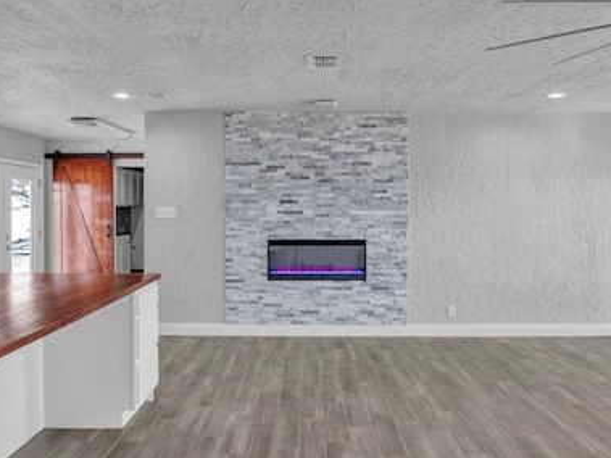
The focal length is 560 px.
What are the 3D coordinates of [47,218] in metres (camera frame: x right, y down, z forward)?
(-3.78, -0.15, 8.12)

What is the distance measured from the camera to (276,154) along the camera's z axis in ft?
19.2

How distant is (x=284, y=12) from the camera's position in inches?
113

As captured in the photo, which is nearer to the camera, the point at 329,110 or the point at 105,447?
the point at 105,447

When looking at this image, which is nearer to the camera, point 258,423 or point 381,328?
point 258,423

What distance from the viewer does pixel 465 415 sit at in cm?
357

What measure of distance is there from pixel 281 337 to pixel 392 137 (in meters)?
2.39

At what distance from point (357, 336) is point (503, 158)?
2.44m

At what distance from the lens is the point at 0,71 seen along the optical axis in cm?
407

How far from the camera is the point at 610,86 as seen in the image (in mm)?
4645

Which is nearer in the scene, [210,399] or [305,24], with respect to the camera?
[305,24]

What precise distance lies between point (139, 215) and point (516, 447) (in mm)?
8018

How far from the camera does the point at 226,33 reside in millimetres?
3216

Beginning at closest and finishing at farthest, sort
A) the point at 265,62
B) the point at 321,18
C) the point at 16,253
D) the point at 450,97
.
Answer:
the point at 321,18 → the point at 265,62 → the point at 450,97 → the point at 16,253

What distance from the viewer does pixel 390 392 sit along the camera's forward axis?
4025 millimetres

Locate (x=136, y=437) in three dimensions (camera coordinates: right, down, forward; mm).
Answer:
(-974, 1200, 3202)

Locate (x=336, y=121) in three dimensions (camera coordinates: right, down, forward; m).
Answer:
(0.32, -1.13, 5.85)

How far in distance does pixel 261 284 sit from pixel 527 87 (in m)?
3.16

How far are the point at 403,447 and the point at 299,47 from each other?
2444 millimetres

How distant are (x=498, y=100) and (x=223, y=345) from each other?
11.5 feet

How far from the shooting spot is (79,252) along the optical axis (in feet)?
27.3

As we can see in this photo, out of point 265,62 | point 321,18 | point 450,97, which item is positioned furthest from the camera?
point 450,97

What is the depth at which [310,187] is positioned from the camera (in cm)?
587
